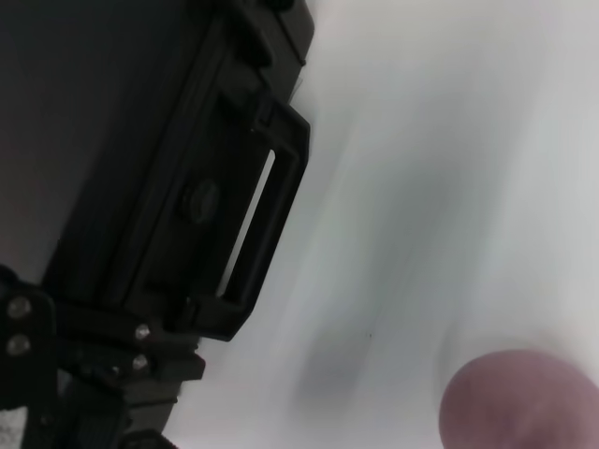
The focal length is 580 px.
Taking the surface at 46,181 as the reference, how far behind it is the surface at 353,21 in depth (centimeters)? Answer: 10.4
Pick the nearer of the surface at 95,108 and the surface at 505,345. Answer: surface at 95,108
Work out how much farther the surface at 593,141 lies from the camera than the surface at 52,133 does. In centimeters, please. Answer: 6.1
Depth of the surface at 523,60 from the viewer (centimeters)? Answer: 28.6
